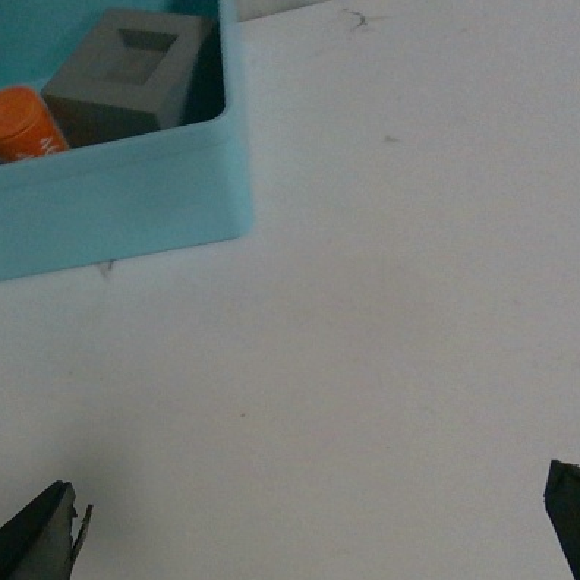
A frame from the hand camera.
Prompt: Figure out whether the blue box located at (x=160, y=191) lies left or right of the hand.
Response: From what I can see, left.

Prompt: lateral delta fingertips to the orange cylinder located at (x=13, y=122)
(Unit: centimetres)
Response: 15.2 centimetres left, more or less.

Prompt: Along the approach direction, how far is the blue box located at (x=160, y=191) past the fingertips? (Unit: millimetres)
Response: I'd say 263 millimetres.

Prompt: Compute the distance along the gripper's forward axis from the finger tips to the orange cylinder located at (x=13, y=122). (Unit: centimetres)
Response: 31.4 centimetres more.

